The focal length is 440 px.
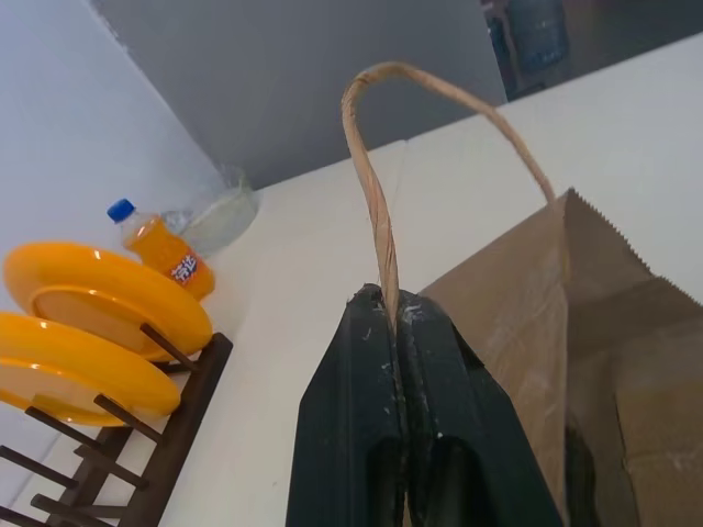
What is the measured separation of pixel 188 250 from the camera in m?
0.524

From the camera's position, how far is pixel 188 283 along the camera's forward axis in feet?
1.703

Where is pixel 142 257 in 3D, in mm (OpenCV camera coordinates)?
(-238, -12, 490)

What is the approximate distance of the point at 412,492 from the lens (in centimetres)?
6.3

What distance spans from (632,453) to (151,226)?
18.97 inches

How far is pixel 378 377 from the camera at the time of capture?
6.6 centimetres

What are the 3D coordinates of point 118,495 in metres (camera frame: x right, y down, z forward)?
(-0.204, 0.200, 0.375)

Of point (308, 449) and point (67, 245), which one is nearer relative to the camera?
point (308, 449)

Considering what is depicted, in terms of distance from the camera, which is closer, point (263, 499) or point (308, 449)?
point (308, 449)

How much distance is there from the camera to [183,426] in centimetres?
38.3

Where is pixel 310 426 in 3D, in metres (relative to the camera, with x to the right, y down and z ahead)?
(-0.006, 0.023, 0.062)

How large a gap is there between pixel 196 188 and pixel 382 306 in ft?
2.420

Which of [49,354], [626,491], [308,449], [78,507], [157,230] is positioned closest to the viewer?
[308,449]

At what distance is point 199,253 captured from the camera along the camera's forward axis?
63.2 centimetres

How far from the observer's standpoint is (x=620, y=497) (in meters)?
0.193

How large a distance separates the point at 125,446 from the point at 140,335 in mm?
126

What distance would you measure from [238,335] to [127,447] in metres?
0.149

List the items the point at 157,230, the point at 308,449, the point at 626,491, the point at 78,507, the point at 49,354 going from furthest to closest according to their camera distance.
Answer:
the point at 157,230, the point at 78,507, the point at 49,354, the point at 626,491, the point at 308,449

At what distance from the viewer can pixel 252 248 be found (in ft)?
1.957

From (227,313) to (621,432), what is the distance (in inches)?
16.26

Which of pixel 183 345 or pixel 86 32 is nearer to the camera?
pixel 183 345

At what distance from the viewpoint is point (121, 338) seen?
0.382 metres

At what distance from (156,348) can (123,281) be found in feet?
0.254
